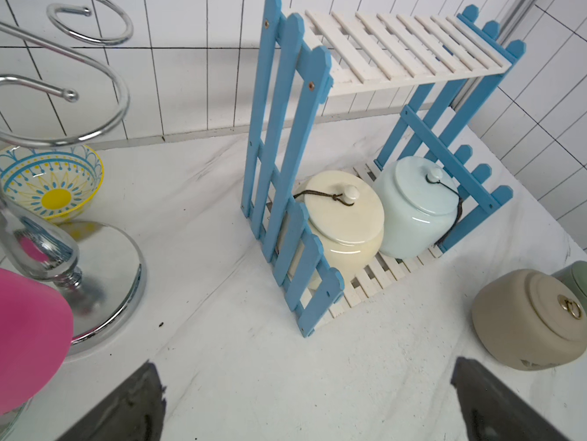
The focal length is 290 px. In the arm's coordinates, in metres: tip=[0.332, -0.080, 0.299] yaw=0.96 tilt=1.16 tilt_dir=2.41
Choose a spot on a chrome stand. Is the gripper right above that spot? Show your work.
Chrome stand: pixel (93, 267)
Where the gripper would land: (231, 431)
Gap right in the picture ≈ -0.180 m
Gap up in the picture ≈ 0.141 m
Picture right, in the arm's axes = (cos(yaw), sin(yaw)) = (cos(0.96), sin(0.96)) = (0.574, 0.819)
Picture up, in the arm's axes = (-sin(yaw), cos(yaw)) = (-0.819, 0.574)
Move = gap right × picture right + gap up × picture up = -0.180 × (0.574, 0.819) + 0.141 × (-0.819, 0.574) = (-0.219, -0.066) m
Goal = tip + move = (0.332, -0.080) + (-0.219, -0.066) = (0.113, -0.146) m
Length of the move = √((-0.219)² + (-0.066)²) = 0.229 m
Lined up (within 0.02 m)? 0.229 ≥ 0.02, so no
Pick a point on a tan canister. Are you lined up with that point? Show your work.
Tan canister: pixel (529, 316)
Where the gripper would land: (231, 431)
Gap right in the picture ≈ 0.348 m
Gap up in the picture ≈ 0.109 m
Picture right, in the arm's axes = (cos(yaw), sin(yaw)) = (cos(0.96), sin(0.96)) = (0.574, 0.819)
Picture up, in the arm's axes = (-sin(yaw), cos(yaw)) = (-0.819, 0.574)
Move = gap right × picture right + gap up × picture up = 0.348 × (0.574, 0.819) + 0.109 × (-0.819, 0.574) = (0.110, 0.348) m
Goal = tip + move = (0.332, -0.080) + (0.110, 0.348) = (0.442, 0.268) m
Length of the move = √(0.110² + 0.348²) = 0.365 m
Lined up (within 0.02 m)? 0.365 ≥ 0.02, so no
